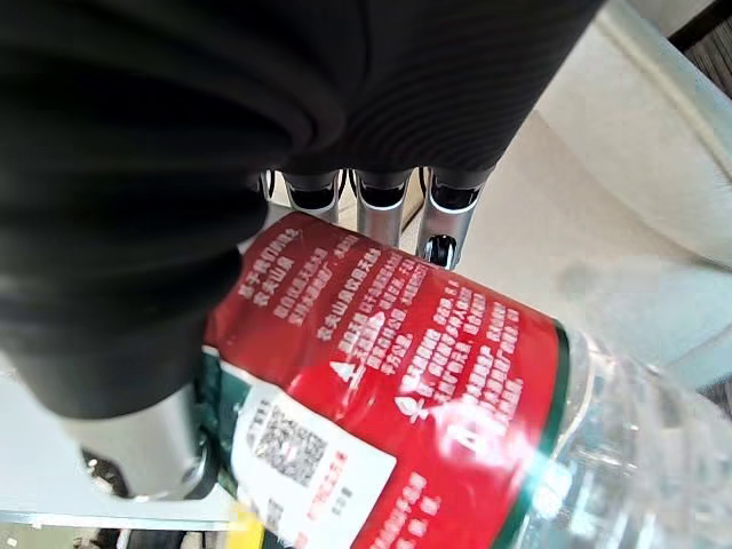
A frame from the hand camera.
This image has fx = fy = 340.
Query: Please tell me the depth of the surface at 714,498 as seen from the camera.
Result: 2.7 inches
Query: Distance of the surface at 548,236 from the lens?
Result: 16.1 inches
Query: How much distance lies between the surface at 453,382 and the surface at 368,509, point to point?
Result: 1.2 inches
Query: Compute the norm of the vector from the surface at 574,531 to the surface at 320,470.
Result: 2.0 inches
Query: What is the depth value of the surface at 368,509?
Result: 2.7 inches
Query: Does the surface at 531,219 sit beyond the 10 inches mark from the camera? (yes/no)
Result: yes
